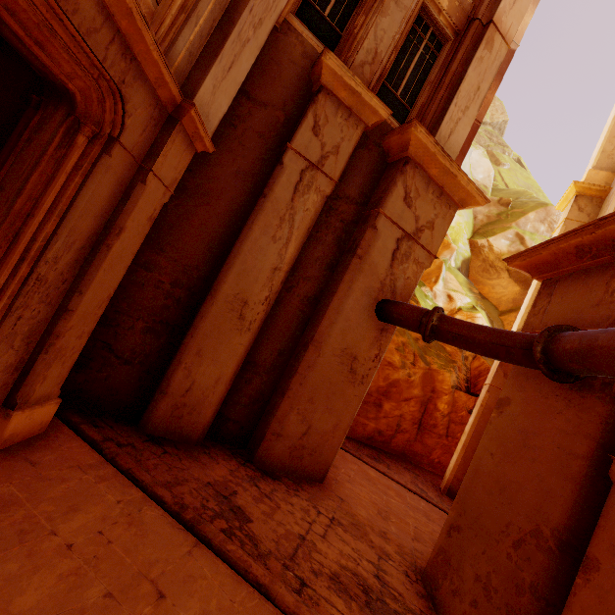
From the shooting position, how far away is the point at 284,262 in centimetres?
611

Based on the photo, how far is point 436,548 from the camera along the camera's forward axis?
515cm

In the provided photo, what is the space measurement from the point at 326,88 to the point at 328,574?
8.02m

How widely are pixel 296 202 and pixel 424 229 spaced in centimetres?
310

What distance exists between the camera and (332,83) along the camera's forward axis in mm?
5986

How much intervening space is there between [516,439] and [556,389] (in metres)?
0.94

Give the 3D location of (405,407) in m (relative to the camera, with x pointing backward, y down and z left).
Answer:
(-12.87, 4.11, -4.03)

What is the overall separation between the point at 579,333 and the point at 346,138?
203 inches

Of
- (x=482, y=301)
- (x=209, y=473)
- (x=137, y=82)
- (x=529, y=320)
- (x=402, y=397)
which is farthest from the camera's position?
(x=482, y=301)

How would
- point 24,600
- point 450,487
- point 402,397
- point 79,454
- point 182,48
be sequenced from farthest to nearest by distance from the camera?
point 402,397 → point 450,487 → point 79,454 → point 182,48 → point 24,600

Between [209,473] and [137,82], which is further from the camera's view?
[209,473]

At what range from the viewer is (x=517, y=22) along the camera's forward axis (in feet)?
25.7

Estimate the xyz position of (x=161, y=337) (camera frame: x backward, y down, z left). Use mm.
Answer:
(-5703, 552, 2651)

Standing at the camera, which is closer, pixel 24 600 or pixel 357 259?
pixel 24 600

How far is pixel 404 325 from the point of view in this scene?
6260 millimetres

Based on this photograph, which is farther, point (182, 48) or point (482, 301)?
point (482, 301)

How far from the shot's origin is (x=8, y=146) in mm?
3104

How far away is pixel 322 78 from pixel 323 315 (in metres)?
4.52

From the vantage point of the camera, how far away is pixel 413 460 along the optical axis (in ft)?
43.3

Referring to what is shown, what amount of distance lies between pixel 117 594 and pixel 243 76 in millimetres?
6325

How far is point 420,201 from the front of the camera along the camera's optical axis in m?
7.02

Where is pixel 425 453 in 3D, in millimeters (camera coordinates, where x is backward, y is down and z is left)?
(-13225, 6175, -4970)

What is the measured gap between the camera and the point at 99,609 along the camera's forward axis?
8.43ft
